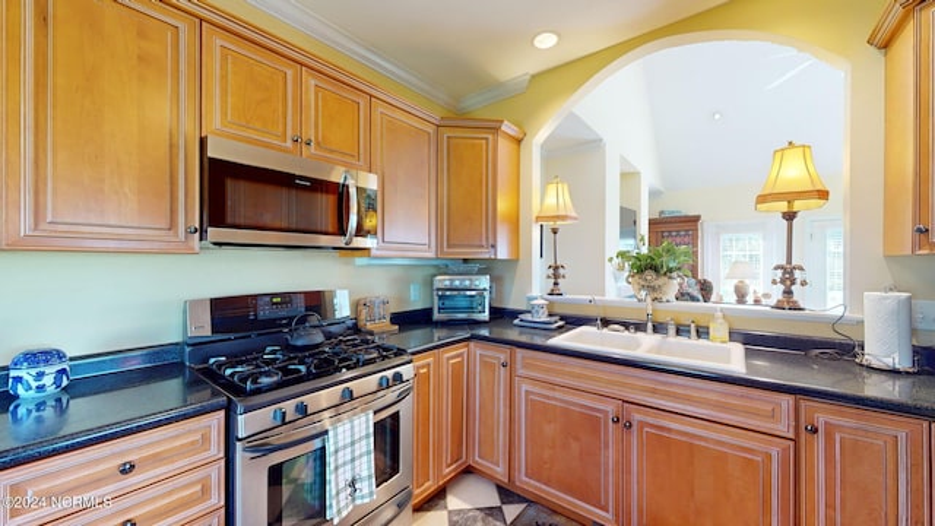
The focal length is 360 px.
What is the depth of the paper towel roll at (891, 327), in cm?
136.2
